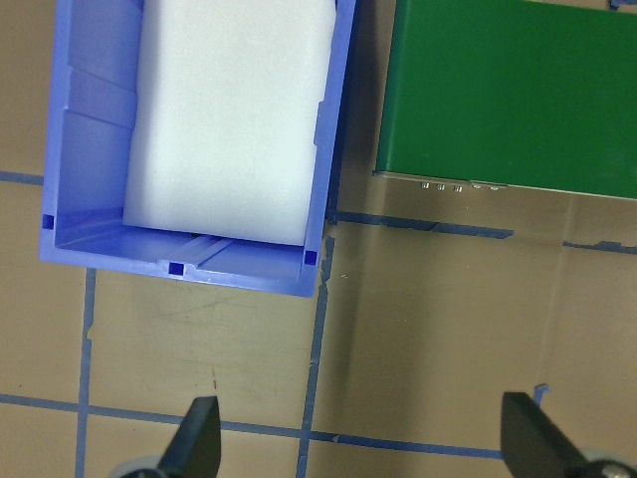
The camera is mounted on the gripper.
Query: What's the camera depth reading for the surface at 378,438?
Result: Approx. 49.6 centimeters
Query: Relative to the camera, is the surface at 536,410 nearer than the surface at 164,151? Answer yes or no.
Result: Yes
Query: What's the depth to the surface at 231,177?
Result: Approx. 42.9 centimeters
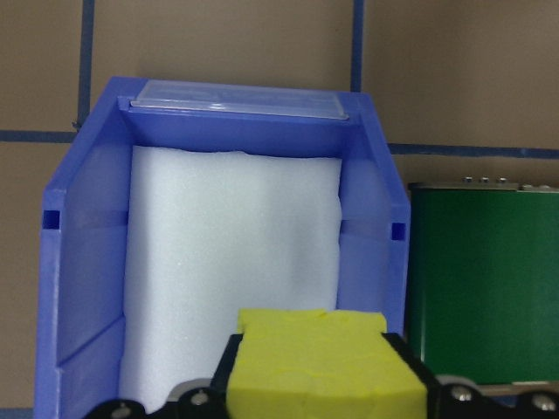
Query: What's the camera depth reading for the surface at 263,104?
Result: Approx. 29.9 centimeters
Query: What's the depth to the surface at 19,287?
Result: Approx. 34.3 centimeters
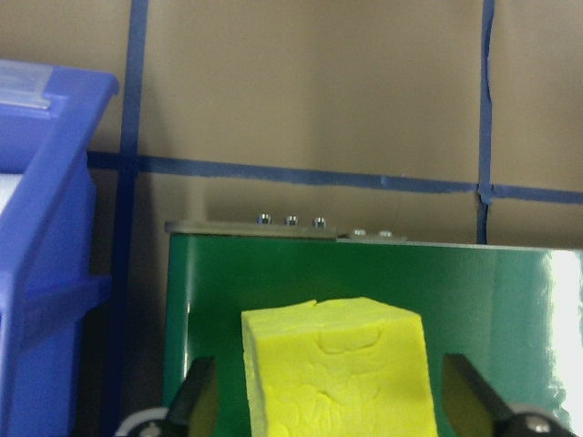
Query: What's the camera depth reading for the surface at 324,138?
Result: Approx. 28.0 centimeters
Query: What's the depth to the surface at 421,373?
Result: Approx. 15.1 centimeters
